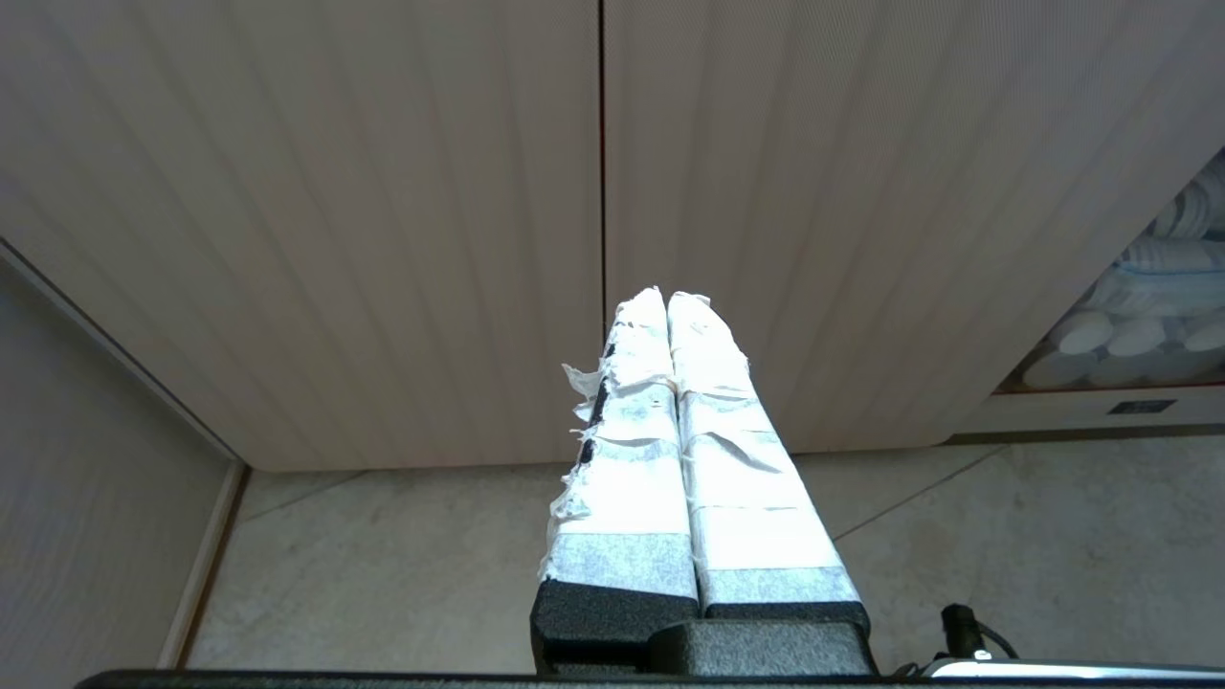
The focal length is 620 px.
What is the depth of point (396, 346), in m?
0.552
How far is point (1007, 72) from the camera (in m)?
0.363
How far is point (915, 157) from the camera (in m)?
0.411
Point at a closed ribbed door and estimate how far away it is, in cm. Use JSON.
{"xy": [765, 191], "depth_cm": 42.8}
